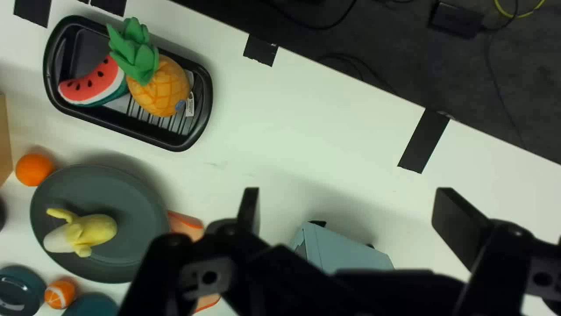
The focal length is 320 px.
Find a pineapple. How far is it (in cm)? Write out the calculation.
Pixel: (161, 88)
Edges: (107, 24), (178, 107)
Span in the image = √((178 - 107)² + (107 - 24)²) = 109 px
Real span ≈ 14.0 cm
Distance from the camera = focal length · real span / span in the image = 320 · 14.0 / 109 = 41.1 cm
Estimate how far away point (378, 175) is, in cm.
59.4
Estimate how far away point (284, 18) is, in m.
1.23
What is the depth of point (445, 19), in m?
1.20
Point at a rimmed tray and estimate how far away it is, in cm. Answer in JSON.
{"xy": [90, 45], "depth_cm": 50.4}
